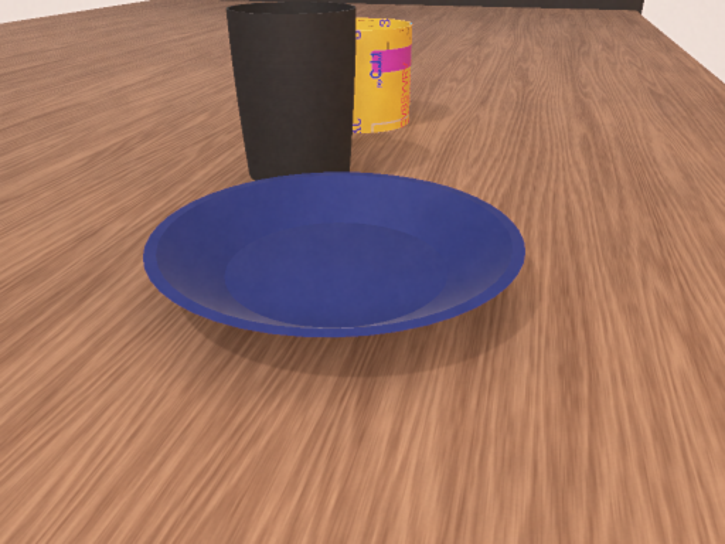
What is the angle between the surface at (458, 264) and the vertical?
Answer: ~58 degrees.
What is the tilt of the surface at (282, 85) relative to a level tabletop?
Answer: ~88 degrees.
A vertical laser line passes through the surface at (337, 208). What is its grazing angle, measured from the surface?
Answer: ~58 degrees.
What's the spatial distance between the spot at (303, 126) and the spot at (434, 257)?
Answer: ~11.8cm.
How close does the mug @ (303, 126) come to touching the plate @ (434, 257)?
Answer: ~2.8cm.
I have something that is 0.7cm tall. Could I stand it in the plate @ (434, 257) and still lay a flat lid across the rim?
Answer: Yes.
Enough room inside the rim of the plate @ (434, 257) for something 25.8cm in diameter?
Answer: No.
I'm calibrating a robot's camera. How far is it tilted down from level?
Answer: ~28 degrees.
